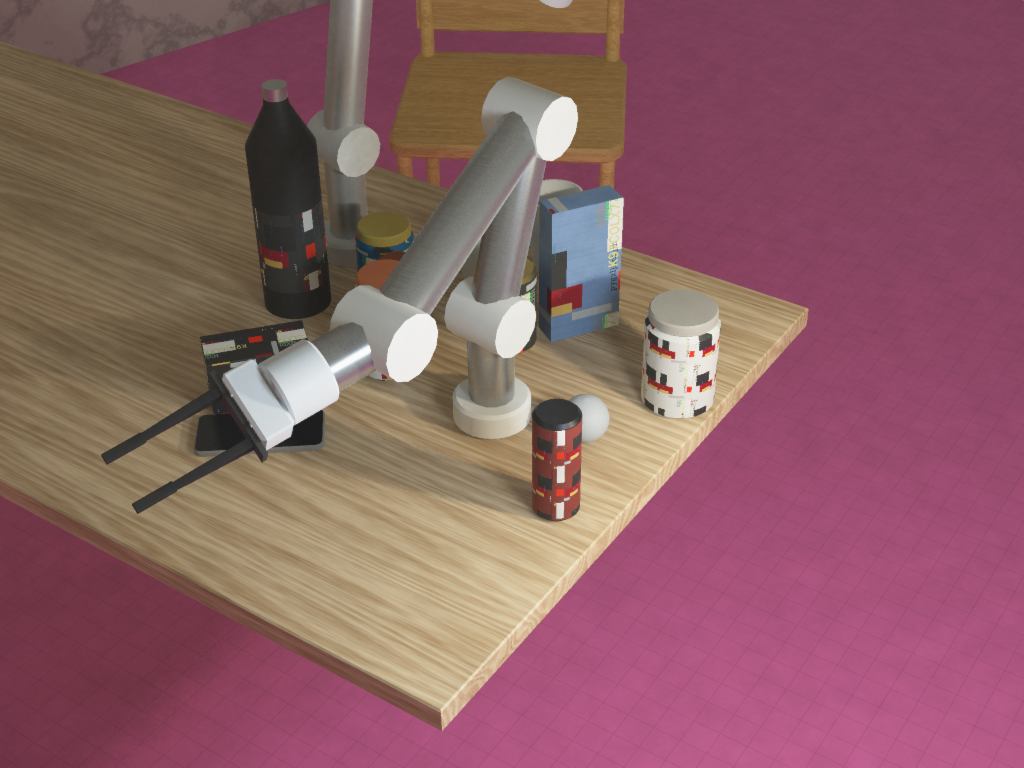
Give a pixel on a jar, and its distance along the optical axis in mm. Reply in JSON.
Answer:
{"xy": [680, 354], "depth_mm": 1711}

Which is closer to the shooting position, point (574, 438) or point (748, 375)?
point (574, 438)

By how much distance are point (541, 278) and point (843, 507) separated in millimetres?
1003

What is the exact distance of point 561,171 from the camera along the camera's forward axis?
3631 mm

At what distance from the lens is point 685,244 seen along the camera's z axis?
335.5cm

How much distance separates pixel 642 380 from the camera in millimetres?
1782

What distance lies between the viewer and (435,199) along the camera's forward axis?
2198mm

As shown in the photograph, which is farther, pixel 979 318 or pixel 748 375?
pixel 979 318

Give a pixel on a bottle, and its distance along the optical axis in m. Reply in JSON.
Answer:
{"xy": [287, 208], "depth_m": 1.851}

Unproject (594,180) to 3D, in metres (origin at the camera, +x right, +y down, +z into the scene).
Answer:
(0.198, -0.489, 3.594)

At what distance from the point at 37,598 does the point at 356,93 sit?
1083 millimetres

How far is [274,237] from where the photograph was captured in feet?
6.161

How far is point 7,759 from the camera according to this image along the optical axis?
220.6 centimetres

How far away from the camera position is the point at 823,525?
2.602 m

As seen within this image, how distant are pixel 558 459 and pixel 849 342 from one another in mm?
1612

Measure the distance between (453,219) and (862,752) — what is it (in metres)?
1.160

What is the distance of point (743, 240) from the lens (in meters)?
3.367

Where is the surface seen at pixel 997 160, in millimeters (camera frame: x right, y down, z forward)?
(1188, -547, 3659)

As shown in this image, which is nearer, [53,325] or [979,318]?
[53,325]
